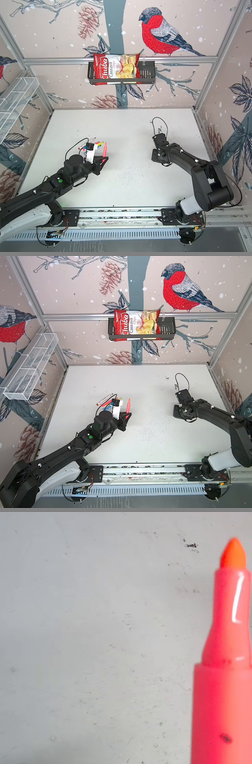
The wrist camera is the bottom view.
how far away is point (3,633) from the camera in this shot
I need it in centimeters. 31.3 centimetres.
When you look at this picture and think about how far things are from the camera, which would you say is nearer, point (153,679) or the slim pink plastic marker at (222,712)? The slim pink plastic marker at (222,712).
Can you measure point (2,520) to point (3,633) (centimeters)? 16.5 centimetres.
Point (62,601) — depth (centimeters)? 35.7 centimetres.
